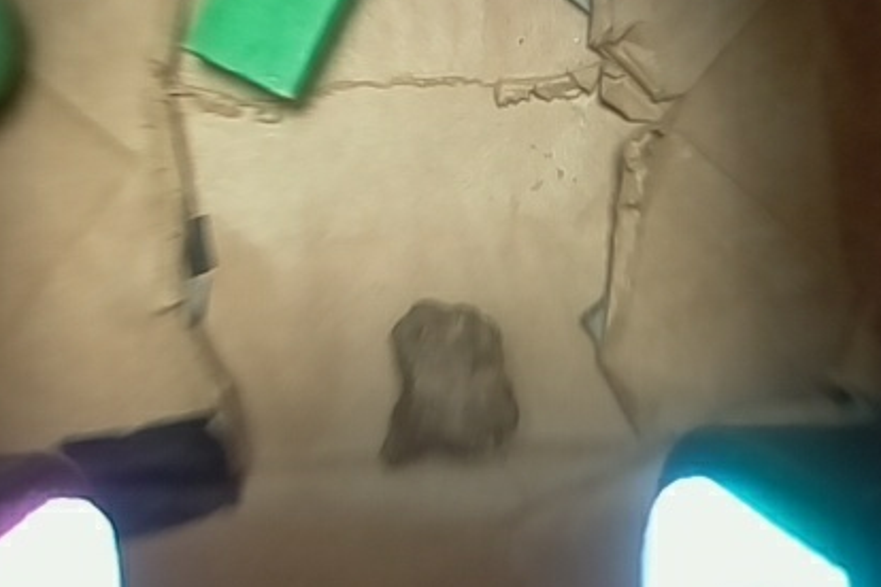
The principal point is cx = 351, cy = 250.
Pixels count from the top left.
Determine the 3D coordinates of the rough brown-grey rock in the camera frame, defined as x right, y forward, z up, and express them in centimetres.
(2.3, 14.8, -3.4)
